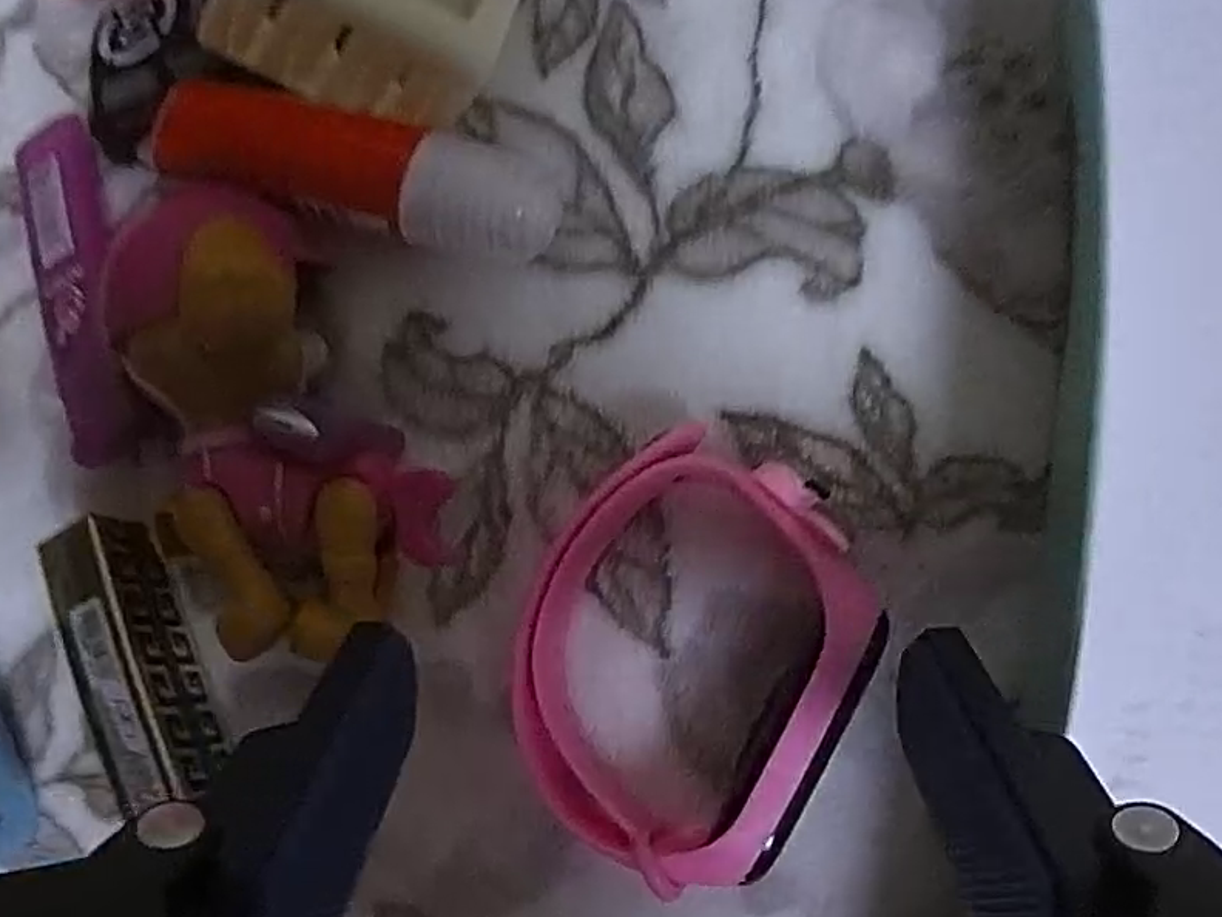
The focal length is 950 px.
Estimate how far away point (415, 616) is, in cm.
14.8
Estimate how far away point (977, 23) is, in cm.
16.3
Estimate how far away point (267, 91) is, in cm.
15.2
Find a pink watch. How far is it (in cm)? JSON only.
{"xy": [789, 746], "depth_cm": 11.9}
